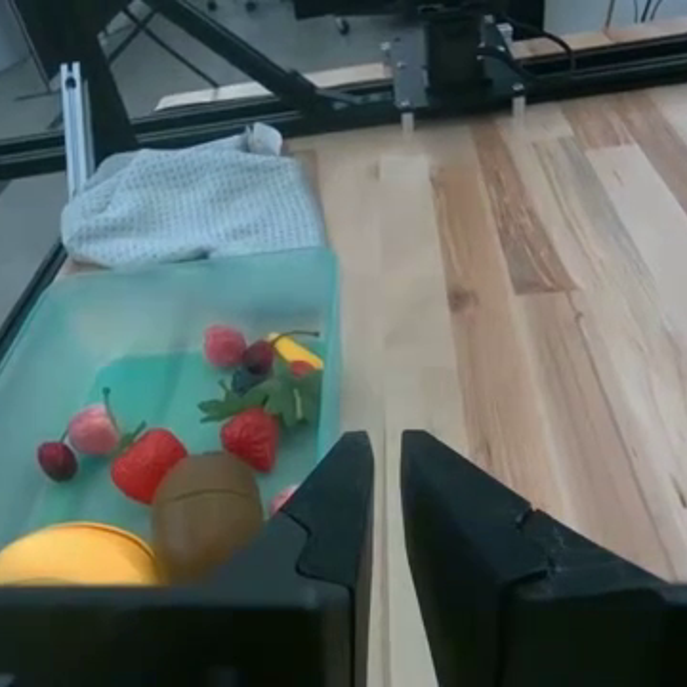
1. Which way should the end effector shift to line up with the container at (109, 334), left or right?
left
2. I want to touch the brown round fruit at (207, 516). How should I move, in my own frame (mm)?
left by 63 / down by 111 / forward by 133
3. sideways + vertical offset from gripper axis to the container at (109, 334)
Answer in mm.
left by 157 / down by 84
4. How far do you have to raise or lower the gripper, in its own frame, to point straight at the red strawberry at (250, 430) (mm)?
down by 100
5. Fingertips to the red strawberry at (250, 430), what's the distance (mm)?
223
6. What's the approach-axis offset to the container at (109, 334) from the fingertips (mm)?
298
